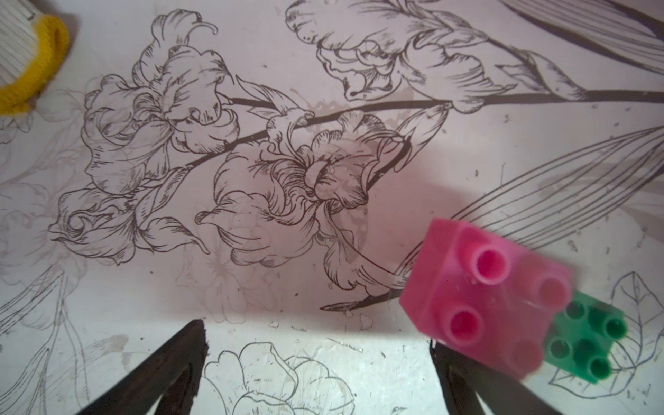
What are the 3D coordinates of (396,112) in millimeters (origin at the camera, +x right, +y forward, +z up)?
(40, 124, 45)

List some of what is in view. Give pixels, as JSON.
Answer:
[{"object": "yellow cuff", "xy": [31, 71]}]

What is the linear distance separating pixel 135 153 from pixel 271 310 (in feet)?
0.36

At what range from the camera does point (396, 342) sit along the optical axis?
0.393 feet

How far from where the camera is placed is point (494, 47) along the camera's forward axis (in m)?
0.12

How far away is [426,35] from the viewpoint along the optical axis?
124 millimetres

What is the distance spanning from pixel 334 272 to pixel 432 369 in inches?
2.65

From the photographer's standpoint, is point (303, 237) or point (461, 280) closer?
point (461, 280)

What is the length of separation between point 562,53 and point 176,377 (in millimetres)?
219

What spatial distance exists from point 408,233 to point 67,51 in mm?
217

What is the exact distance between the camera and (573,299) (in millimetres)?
97

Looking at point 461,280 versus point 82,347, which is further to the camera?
point 82,347

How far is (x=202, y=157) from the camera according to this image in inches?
5.06

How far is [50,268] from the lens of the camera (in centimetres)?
13.1

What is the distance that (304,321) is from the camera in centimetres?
12.3

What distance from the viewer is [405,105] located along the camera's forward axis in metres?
0.12

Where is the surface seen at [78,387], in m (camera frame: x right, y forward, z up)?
(-0.134, 0.128, -0.095)
